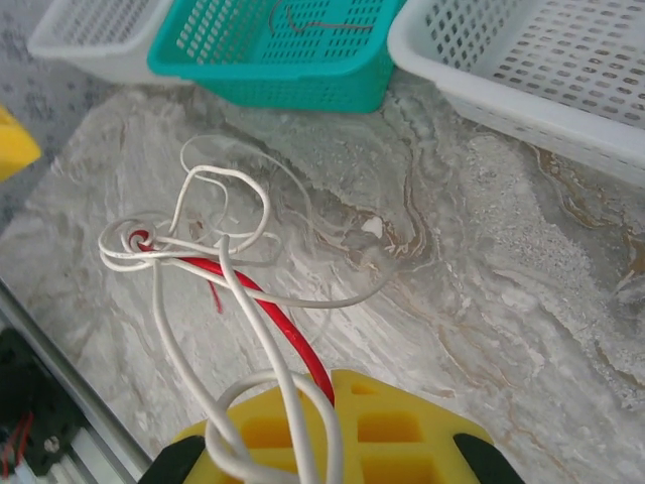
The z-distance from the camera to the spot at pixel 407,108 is 39.0 cm.
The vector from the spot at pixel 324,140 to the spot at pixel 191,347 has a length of 25.1 cm.
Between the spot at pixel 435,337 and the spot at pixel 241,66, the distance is 28.1 cm.
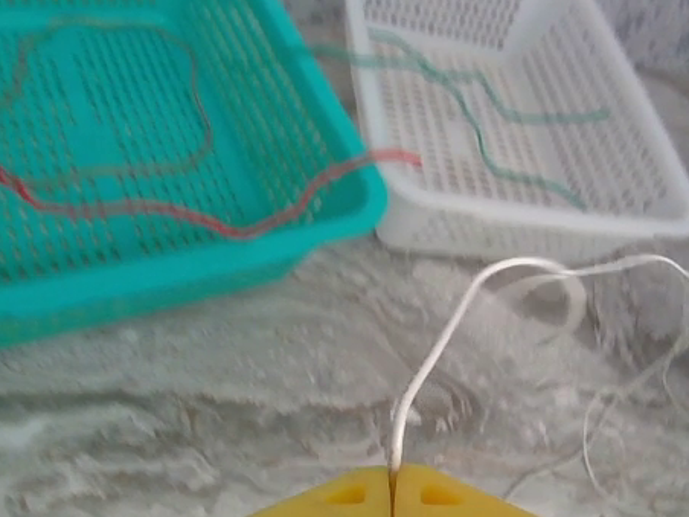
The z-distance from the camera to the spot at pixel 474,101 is 59.8 cm.
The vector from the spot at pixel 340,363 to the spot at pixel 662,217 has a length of 27.2 cm.
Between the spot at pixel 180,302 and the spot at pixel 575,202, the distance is 35.2 cm.
